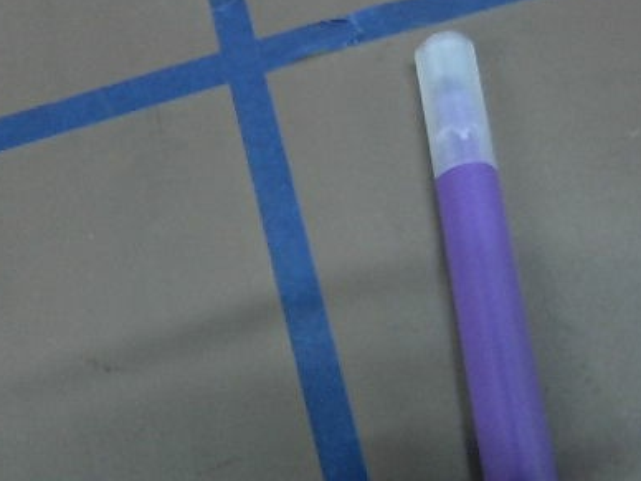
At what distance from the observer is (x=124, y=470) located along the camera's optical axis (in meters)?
0.184

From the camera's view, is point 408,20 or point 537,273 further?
point 408,20

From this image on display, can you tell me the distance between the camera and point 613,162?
189mm

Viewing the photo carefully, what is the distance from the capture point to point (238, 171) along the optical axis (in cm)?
20.2

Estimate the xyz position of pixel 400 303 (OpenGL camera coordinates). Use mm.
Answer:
(20, -15, -186)

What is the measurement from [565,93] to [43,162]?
139 mm

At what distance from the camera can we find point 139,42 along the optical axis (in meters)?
0.216

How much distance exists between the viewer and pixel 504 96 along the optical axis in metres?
0.198

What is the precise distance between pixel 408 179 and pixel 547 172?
0.116 ft

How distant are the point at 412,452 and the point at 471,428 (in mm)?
15

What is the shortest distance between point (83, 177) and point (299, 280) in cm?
6.5

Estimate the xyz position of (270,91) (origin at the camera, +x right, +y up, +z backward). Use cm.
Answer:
(-1.3, 4.0, -20.7)

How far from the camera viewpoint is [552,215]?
18.7cm

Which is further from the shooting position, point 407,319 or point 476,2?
point 476,2

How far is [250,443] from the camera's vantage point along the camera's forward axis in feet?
0.596

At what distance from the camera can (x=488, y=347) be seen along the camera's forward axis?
17.3 centimetres

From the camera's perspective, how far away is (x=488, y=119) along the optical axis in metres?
0.196

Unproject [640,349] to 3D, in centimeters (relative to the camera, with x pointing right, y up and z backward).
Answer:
(7.5, -2.6, -17.5)

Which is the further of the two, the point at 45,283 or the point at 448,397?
the point at 45,283

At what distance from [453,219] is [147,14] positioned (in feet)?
0.346

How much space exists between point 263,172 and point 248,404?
59 mm
